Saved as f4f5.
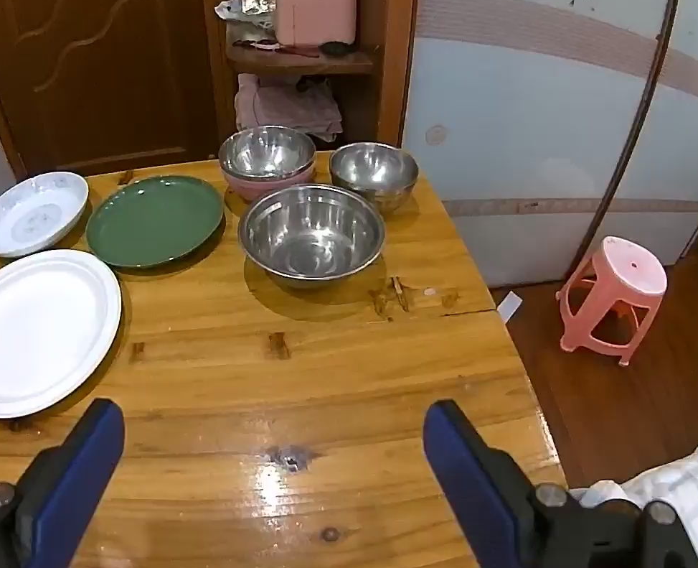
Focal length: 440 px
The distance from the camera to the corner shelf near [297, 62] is 81.7 cm.
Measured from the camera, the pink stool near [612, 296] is 110.1 cm away.
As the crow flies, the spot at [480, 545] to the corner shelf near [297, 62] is 90.4 cm.
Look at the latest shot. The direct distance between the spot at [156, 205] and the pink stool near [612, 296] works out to 117.6 cm.
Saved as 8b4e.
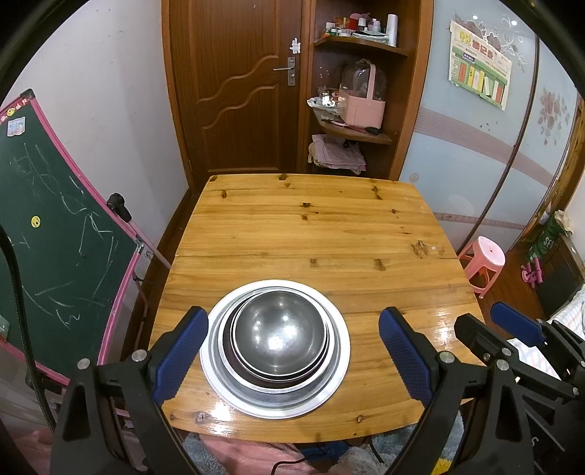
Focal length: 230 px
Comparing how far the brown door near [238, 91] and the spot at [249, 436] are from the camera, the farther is the brown door near [238, 91].
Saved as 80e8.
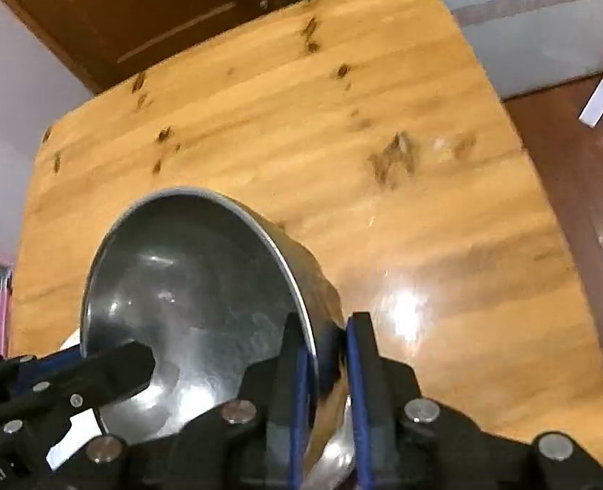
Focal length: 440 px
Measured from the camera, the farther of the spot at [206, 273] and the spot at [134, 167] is the spot at [134, 167].
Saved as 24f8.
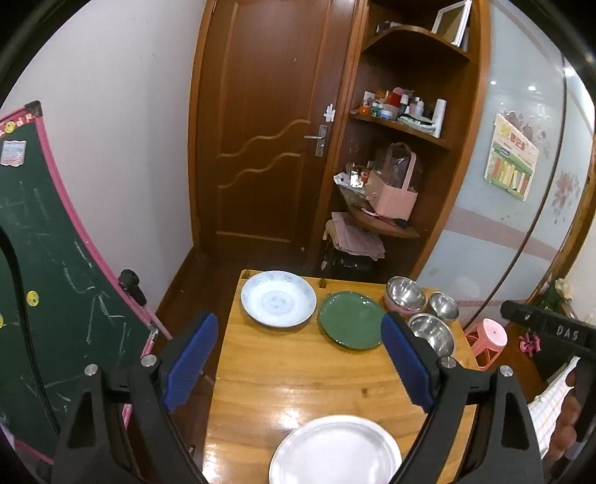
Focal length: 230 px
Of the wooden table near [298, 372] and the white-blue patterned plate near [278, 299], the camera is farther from the white-blue patterned plate.
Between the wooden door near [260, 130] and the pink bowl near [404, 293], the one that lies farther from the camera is the wooden door.
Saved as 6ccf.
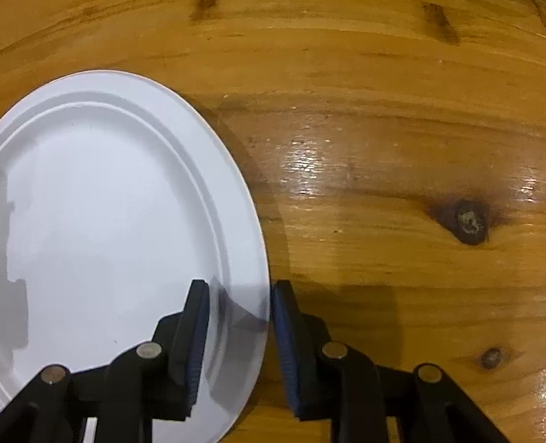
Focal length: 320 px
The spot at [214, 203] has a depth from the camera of 12.2 cm.
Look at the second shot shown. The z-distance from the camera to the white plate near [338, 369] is 28.5 cm.
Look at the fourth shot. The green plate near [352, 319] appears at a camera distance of 53.1 cm.
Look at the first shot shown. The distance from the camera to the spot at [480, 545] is 8.1 cm.
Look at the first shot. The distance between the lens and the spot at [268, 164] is 54.9 cm.
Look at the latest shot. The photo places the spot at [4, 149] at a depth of 14.4 cm.
